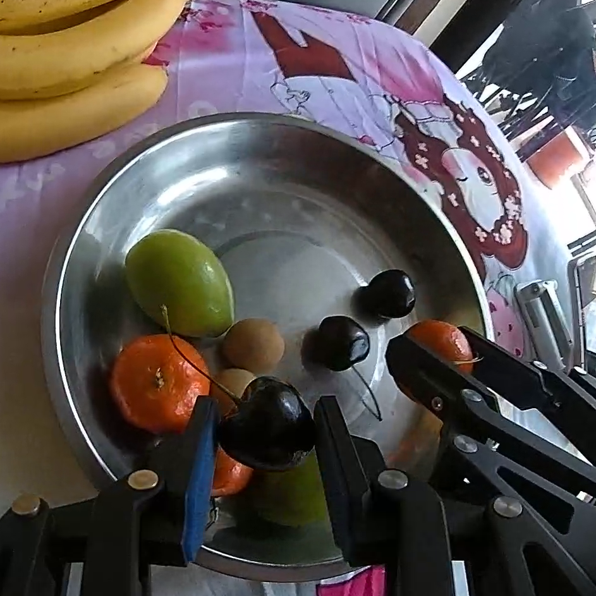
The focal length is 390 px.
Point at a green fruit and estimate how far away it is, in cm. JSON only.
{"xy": [171, 269], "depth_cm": 15.4}
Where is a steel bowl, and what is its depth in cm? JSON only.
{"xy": [301, 212], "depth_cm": 22.8}
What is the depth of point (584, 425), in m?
0.12
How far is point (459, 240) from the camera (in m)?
0.22
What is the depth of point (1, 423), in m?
0.14
